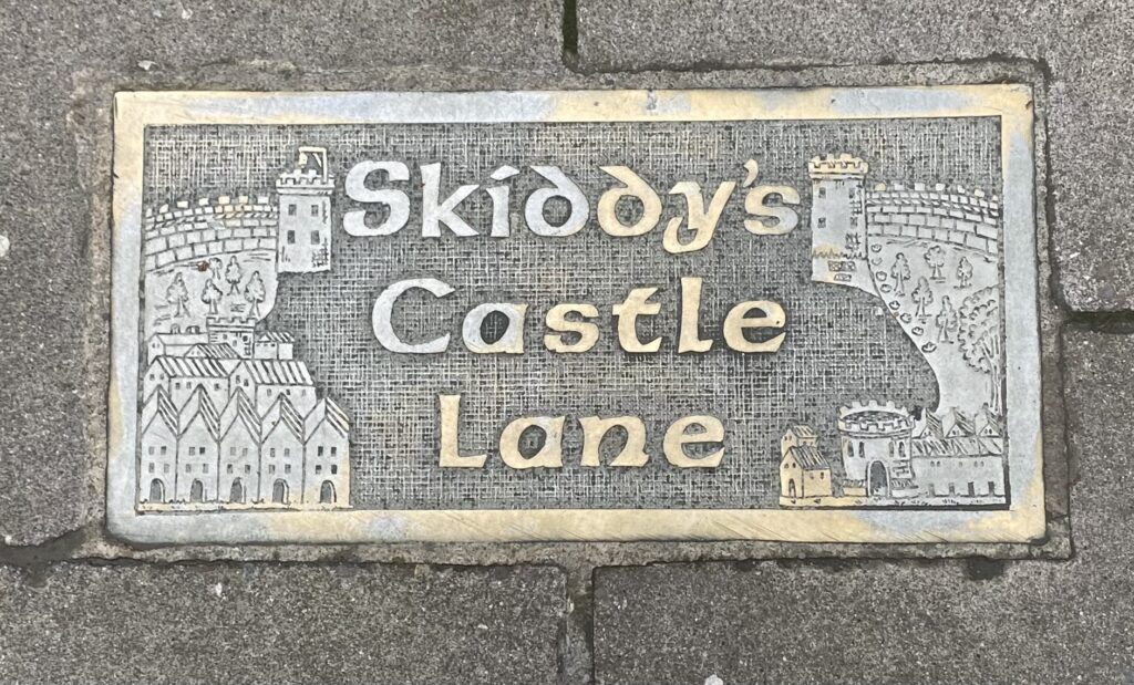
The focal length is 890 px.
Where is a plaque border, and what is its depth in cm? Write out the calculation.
Pixel: (589, 519)
Edge pixels: (113, 329), (1032, 315)
Span in the image = √((1032 - 113)² + (329 - 315)²) = 919 px
Physical span ≈ 39.5 cm
Depth = focal length × physical span / span in the image = 890 × 39.5 / 919 = 38.3 cm
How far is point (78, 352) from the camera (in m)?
0.382
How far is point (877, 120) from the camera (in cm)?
38.6
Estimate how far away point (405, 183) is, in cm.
38.8
